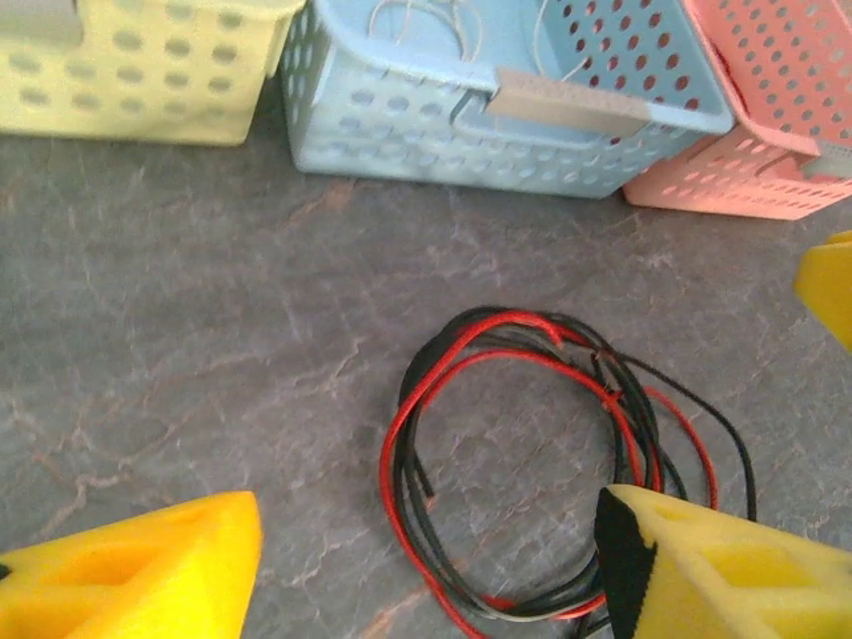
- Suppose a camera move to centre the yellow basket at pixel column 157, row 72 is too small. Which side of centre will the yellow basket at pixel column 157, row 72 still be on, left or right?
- Left.
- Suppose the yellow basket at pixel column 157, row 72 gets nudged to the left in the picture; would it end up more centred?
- No.
